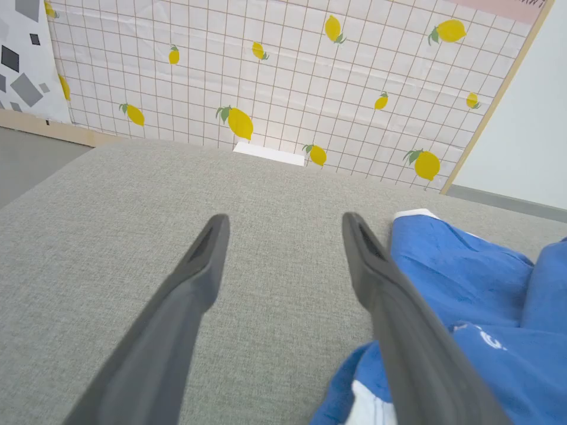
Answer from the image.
the depth at pixel (x=208, y=62), in millimetres? Reply in plain English. Answer: It's 785 mm away.
Pixel (x=208, y=62) from pixel (x=473, y=125), distance, in millimetres? Reply in plain English. Answer: They're about 767 mm apart.
Could you figure out which of pixel (x=473, y=125) and pixel (x=484, y=405) is farther away? Reply in plain English. Answer: My answer is pixel (x=473, y=125).
How far does pixel (x=491, y=108) lie from the point of view of this shot, in millimetres? Reply in plain English. Answer: It's roughly 786 mm from the lens.
Estimate the distance that separates pixel (x=252, y=188) and pixel (x=271, y=56). [millimetres] Reply in plain English. Answer: Looks like 578 mm.
Depth of pixel (x=271, y=56) from the viewer, in millimetres? Reply in plain English. Answer: About 764 mm from the camera.
Find which of pixel (x=252, y=188) and pixel (x=67, y=63) lies farther from the camera. Reply in plain English. Answer: Farther: pixel (x=67, y=63)
distance pixel (x=484, y=405) and pixel (x=67, y=63)
[millimetres] Reply in plain English. Answer: approx 1142 mm
